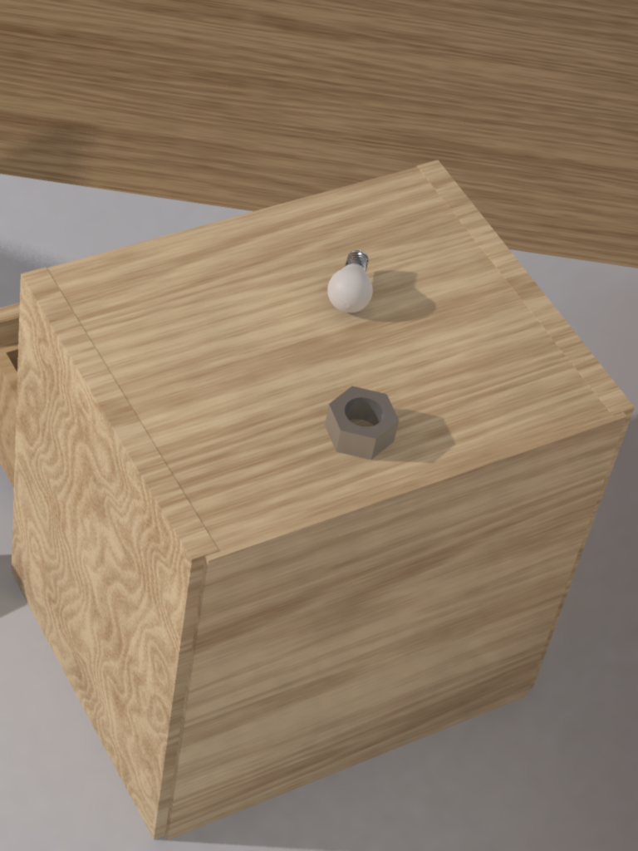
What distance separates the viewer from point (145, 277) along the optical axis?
114.7cm

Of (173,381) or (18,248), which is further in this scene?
(18,248)

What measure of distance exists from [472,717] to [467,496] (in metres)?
0.250

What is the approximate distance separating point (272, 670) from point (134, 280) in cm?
22.4

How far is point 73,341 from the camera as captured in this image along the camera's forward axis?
3.636 feet

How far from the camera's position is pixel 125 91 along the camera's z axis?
9.289 feet

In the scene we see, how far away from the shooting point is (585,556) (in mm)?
1404

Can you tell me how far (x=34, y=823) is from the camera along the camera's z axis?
1219mm

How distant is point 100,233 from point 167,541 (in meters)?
0.545

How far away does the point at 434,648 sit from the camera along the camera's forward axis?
1212 mm

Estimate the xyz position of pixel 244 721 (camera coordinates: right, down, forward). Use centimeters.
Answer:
(-4.1, 16.4, 116.4)

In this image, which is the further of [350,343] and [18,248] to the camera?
[18,248]

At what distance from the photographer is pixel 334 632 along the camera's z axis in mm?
1140

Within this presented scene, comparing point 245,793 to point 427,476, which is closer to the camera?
point 427,476

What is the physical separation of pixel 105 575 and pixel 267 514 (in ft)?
0.485

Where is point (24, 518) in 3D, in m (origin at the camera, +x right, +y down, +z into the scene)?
(-0.178, 0.056, 1.270)

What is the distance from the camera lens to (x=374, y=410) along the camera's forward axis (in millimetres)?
1090
